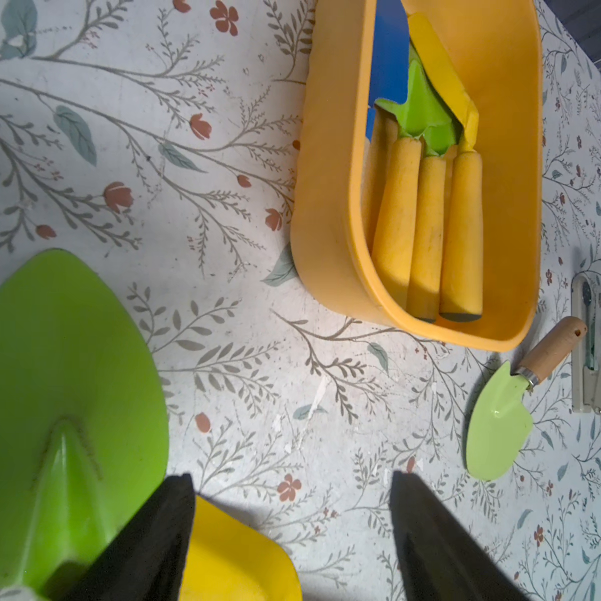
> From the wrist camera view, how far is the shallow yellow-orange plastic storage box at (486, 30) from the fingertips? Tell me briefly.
I'd put it at 317 millimetres.
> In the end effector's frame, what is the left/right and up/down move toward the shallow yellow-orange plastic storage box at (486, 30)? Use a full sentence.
Move the gripper 148 millimetres to the right and 142 millimetres up.
